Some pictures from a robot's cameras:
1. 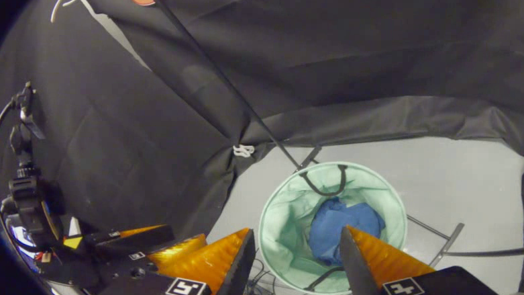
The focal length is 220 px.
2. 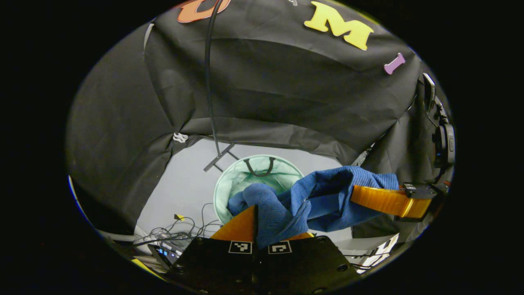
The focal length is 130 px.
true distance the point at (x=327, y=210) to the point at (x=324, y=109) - 67.9 centimetres.
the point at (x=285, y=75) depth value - 51.8 centimetres.
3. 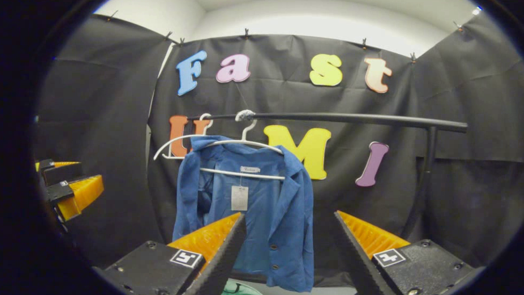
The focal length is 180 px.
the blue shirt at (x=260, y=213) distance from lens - 48.3 centimetres.
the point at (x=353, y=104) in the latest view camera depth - 82.7 centimetres.
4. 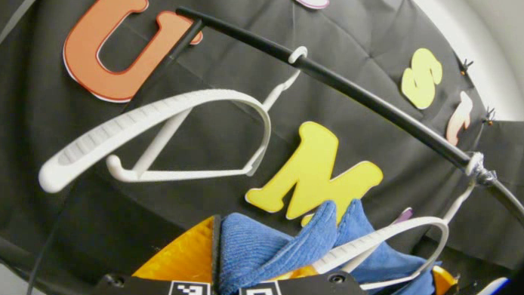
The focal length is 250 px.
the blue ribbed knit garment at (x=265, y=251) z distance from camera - 10.2 centimetres.
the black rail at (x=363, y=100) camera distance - 21.7 centimetres.
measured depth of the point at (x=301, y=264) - 9.3 centimetres.
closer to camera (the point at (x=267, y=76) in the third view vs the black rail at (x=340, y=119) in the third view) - The black rail at (x=340, y=119) in the third view.
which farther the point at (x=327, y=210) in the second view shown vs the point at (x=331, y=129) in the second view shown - The point at (x=331, y=129) in the second view shown.
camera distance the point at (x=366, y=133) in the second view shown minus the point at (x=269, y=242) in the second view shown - 61.8 centimetres.
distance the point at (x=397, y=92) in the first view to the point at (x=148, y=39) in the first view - 89.9 centimetres.
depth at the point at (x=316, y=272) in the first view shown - 32.6 centimetres.
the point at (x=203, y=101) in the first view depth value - 83.7 centimetres.
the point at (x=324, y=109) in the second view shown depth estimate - 64.6 centimetres.
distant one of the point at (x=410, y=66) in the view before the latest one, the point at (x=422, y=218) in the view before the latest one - The point at (x=410, y=66) in the view before the latest one.
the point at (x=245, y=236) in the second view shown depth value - 8.0 centimetres.
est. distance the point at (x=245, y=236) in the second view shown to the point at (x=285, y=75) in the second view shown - 66.2 centimetres.
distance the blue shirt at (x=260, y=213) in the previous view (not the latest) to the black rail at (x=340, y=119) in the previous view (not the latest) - 37.9 centimetres.
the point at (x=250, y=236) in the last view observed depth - 11.2 centimetres.
